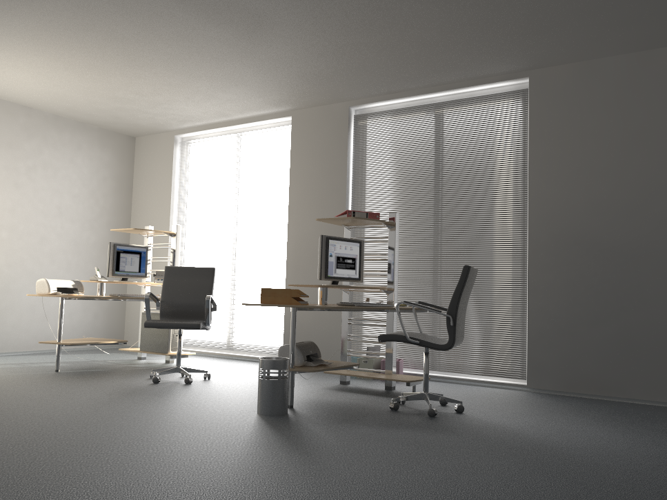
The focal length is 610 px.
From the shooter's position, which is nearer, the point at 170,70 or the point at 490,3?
the point at 490,3

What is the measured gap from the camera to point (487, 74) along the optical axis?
589cm

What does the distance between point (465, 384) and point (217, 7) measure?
3.98 metres

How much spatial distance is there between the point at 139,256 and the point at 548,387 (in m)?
4.46

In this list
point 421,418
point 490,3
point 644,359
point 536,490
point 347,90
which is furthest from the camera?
point 347,90

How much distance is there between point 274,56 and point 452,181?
2.12 m

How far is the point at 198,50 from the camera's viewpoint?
555cm

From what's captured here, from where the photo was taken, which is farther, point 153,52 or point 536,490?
point 153,52

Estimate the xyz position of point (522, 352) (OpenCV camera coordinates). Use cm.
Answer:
(175, 95, 566)

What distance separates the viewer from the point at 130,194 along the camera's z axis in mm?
8735

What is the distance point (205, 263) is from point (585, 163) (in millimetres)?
4858

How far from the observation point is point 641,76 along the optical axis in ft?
17.2

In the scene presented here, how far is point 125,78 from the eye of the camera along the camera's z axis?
6380 millimetres

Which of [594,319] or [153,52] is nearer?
[594,319]

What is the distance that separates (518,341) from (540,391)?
0.49 metres

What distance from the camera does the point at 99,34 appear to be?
5281mm

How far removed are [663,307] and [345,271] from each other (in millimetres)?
2639

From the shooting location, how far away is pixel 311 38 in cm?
521

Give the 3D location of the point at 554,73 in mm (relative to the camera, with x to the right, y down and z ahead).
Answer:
(2043, -1634, 5633)

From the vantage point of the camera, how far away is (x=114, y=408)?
4.16m

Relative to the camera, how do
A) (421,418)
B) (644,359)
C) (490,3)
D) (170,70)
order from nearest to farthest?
1. (421,418)
2. (490,3)
3. (644,359)
4. (170,70)

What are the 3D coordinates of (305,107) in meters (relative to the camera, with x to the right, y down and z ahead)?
(-0.32, -1.66, 7.13)

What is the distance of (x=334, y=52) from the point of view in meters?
5.49
